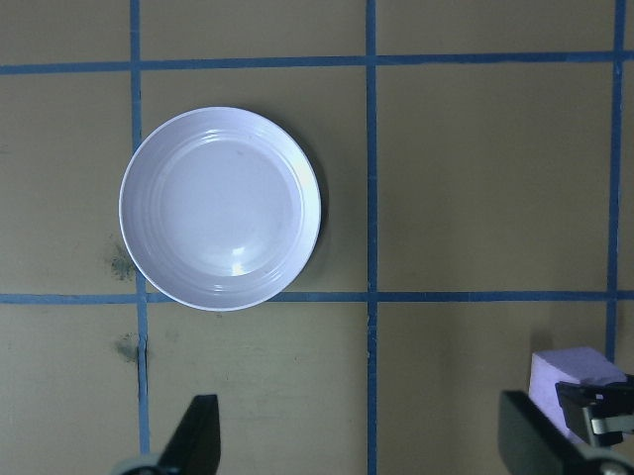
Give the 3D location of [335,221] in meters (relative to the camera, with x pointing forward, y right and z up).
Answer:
(0.472, 0.013, 0.014)

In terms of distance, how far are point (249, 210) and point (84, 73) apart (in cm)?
22.4

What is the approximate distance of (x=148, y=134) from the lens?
47.7cm

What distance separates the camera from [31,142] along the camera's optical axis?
0.481 m

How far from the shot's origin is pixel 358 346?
0.477 m

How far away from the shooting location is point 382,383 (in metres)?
0.477

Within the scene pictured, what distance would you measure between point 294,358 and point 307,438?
0.284ft

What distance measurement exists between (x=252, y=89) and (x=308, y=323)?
0.248 meters

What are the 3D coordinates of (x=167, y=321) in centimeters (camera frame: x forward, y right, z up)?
(48.3, -16.3, -9.1)

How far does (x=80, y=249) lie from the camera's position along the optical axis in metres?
0.484

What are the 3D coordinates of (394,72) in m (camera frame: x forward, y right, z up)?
(0.463, 0.073, 0.164)

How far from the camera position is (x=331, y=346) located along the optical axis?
478 mm

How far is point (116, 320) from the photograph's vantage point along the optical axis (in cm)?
48.6

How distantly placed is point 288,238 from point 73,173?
238 millimetres

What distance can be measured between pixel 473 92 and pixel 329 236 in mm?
205

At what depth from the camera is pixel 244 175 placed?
47.0cm

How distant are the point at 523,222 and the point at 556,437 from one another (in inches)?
15.06

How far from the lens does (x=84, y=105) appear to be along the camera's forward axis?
1.567ft
